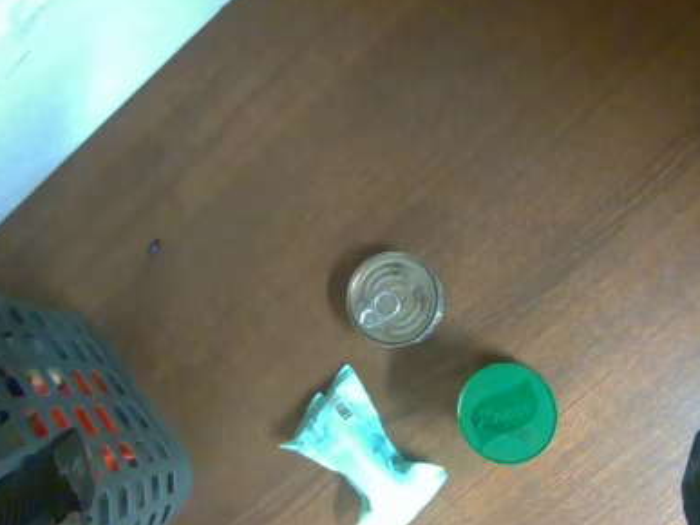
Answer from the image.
So which is further, the crumpled mint-green pouch at (366,460) or the green-lidded jar at (507,410)? Answer in a sentence.
Answer: The crumpled mint-green pouch is further away.
How far is the metal can at (395,297) to point (312,368) (cm)? Tell me briefly.
Answer: About 10.3 cm, straight-line.
Measure the straight-line distance from the green-lidded jar at (507,410) to the crumpled mint-green pouch at (366,460). Use cm. Tell me briefly.
Answer: roughly 12.0 cm
For point (210,245) and the metal can at (395,297), how much farther from the camera is the first (cm)? Tell me briefly.
Answer: Close to 8.9 cm.
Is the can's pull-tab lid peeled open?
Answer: No, it's still closed.
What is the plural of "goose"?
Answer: Geese
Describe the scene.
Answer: A metal can with a pull tab, a container with a round green lid and a crumpled pale mint packet sit on a brown wood-grain surface. A grey perforated basket with some orange-red showing through its holes is at the lower left. A pale, bright area fills the upper-left corner.
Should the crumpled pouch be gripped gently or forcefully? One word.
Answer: Gently
